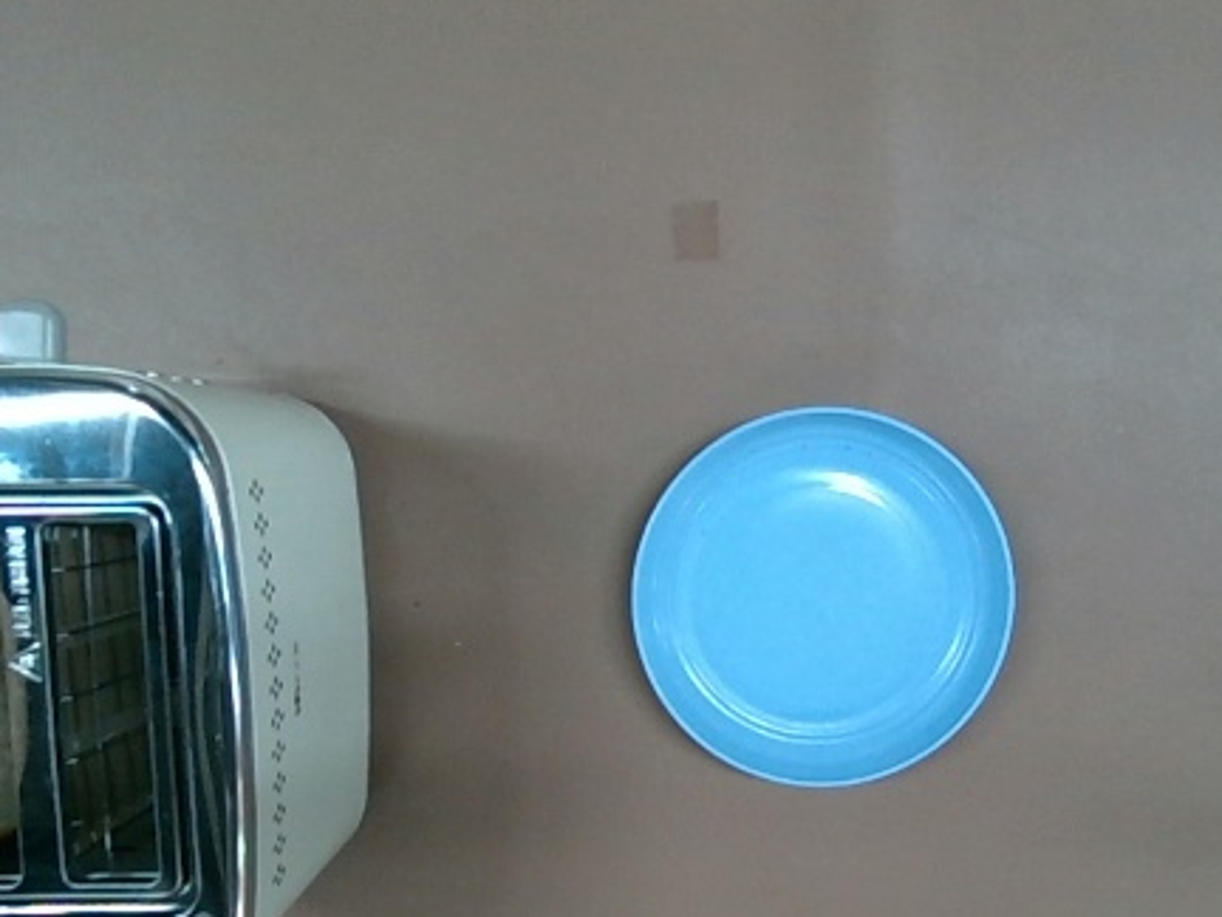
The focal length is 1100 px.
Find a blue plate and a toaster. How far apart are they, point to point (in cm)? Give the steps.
Blue plate: at (824, 581), depth: about 58.4 cm
Toaster: at (165, 525), depth: about 39.8 cm
Gap across the image: about 26.0 cm
Depth gap = 58.4 - 39.8 = 18.6 cm
Distance = sqrt(gap across the image^2 + depth gap^2) = sqrt(26.0^2 + 18.6^2) = 32.0 cm
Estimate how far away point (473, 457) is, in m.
0.578
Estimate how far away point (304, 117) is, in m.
0.556
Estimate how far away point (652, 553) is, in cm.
56.6
